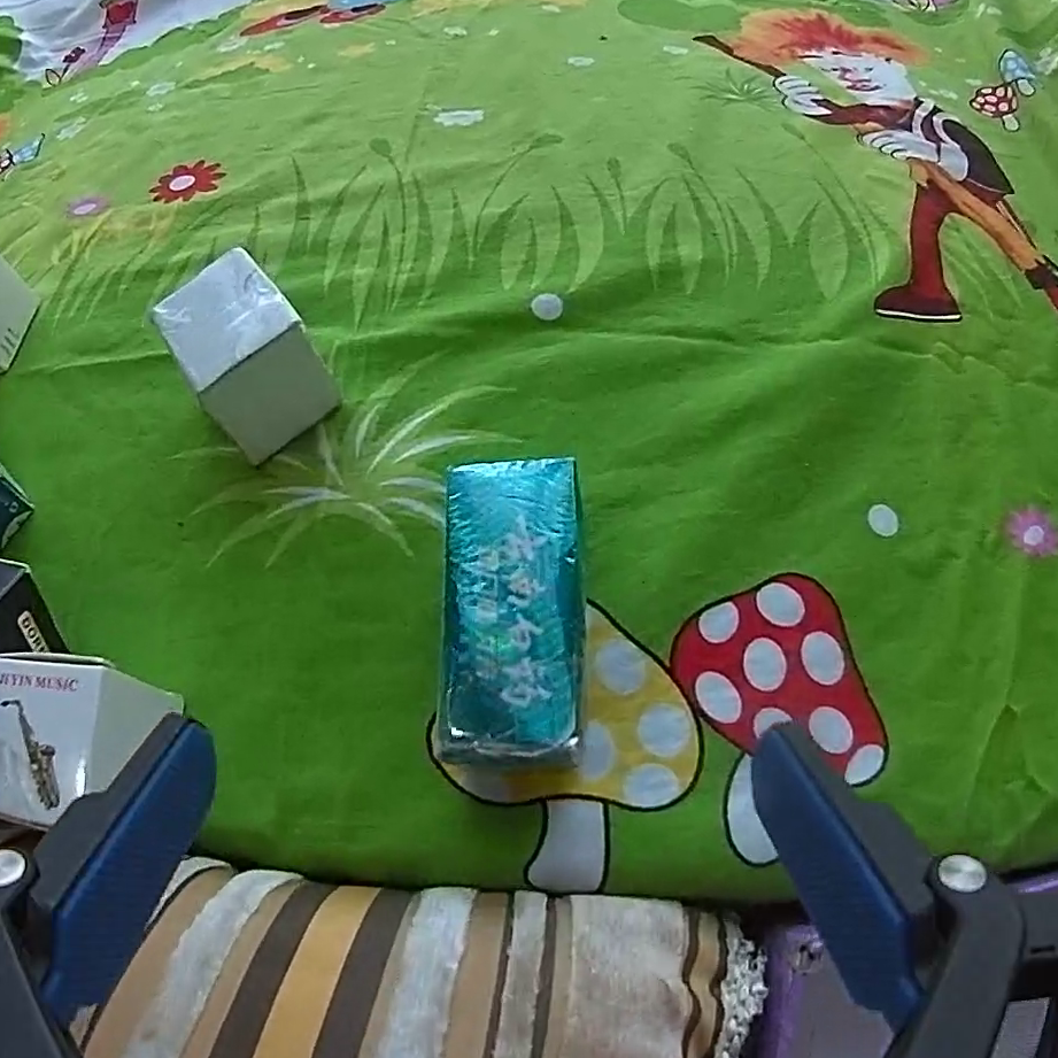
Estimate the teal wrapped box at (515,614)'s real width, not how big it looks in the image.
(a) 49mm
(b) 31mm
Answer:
b
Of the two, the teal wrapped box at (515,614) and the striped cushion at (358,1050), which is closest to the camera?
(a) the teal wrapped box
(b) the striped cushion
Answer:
b
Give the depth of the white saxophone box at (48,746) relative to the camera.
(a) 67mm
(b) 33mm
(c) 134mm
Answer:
c
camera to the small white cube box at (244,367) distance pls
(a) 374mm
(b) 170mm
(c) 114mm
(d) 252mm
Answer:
b
